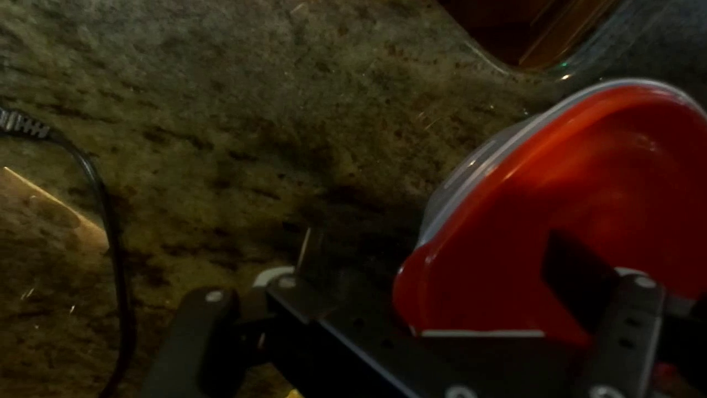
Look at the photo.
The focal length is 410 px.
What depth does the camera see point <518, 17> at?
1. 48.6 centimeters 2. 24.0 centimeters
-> 2
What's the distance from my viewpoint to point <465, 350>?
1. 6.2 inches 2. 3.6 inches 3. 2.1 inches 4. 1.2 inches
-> 2
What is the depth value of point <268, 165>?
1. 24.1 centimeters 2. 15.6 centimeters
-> 1
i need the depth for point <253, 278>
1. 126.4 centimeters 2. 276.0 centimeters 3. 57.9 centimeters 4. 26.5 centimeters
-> 4
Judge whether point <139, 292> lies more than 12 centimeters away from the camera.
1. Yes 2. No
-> 1
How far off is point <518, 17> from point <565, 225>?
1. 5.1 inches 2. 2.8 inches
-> 1
